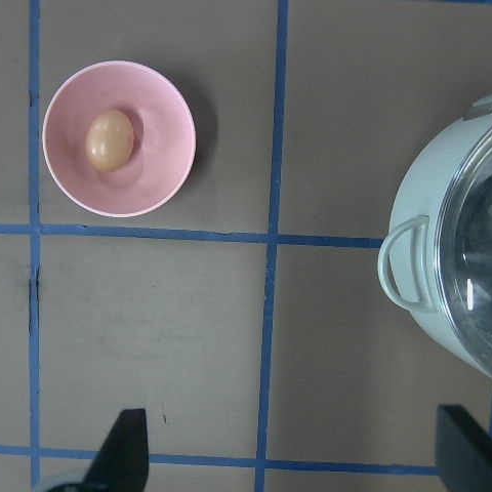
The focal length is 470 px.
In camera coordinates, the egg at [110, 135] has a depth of 435 millimeters.
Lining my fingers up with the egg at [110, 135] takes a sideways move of 142 millimeters to the left.
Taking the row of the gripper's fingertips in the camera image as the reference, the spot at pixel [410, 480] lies below it.
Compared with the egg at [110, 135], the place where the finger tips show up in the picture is lower.
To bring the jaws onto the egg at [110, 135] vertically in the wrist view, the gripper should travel 130 millimeters up.
